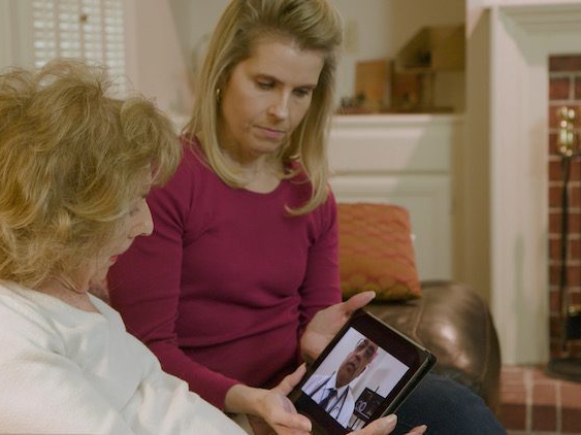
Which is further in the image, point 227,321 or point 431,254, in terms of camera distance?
point 431,254

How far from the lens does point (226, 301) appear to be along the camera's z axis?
1580 mm

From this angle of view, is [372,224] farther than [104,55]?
No

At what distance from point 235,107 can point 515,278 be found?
6.10ft

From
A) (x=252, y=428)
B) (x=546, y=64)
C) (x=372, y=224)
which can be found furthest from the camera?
(x=546, y=64)

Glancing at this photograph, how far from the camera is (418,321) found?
2.22 m

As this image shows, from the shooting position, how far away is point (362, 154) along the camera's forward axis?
3.50 metres

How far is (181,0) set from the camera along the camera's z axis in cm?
405

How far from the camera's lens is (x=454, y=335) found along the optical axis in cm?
212

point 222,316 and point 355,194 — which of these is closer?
point 222,316

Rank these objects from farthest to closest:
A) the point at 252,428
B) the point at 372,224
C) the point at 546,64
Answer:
the point at 546,64 → the point at 372,224 → the point at 252,428

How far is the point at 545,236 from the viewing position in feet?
10.6

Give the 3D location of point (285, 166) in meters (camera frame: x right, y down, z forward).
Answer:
(-0.01, -0.09, 1.73)

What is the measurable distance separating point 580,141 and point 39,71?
227 cm

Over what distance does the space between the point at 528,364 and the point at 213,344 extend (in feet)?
6.36

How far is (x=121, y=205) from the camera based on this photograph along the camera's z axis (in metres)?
1.08

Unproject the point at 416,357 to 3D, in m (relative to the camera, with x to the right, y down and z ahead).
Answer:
(0.16, 0.18, 1.29)

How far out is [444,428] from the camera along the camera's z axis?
1.45m

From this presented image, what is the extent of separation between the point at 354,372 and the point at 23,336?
51 centimetres

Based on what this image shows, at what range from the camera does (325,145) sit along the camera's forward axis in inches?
68.9

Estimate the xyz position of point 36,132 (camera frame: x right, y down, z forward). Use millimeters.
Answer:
(-262, -88, 1040)

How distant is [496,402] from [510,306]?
1131 millimetres

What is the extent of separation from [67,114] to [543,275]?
2.43 meters
